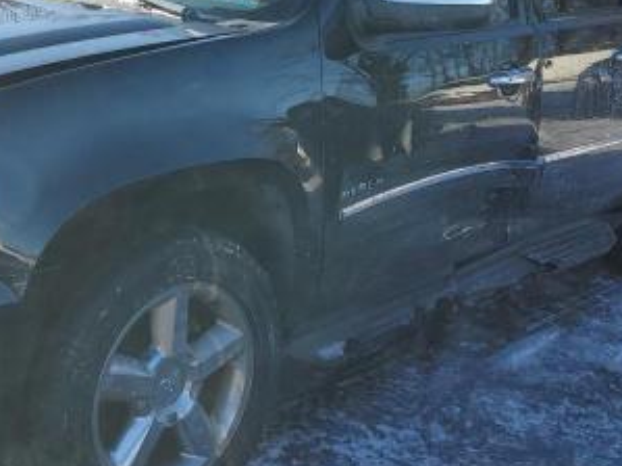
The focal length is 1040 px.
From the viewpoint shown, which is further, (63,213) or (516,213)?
(516,213)

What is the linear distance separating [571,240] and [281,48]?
7.08ft

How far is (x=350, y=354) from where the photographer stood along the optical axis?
345 cm

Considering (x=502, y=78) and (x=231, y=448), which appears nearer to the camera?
(x=231, y=448)

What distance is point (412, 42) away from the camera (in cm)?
334

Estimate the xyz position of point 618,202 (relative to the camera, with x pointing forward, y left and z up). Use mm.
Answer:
(5129, -1434, 149)

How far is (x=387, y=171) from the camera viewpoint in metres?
3.31

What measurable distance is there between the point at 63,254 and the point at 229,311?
644 mm

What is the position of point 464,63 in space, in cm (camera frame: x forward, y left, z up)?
(357, -51, 57)

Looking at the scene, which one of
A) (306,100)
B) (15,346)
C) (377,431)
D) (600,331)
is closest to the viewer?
(15,346)

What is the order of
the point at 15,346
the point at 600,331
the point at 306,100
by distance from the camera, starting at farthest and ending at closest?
the point at 600,331, the point at 306,100, the point at 15,346

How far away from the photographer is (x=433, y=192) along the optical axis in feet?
11.6

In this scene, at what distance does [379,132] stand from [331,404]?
3.63ft

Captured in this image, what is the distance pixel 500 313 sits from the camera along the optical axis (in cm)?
496

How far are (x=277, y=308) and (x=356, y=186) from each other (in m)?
0.44

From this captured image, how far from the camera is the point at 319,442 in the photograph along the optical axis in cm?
355

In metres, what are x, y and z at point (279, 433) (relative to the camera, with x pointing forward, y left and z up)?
(3.58, 0.11, -0.68)

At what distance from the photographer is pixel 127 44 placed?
2651mm

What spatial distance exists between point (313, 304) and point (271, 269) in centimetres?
22

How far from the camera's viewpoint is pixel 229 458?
10.1 feet

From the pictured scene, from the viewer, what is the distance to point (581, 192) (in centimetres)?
459

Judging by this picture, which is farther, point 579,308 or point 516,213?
point 579,308

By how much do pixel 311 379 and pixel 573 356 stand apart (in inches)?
52.1
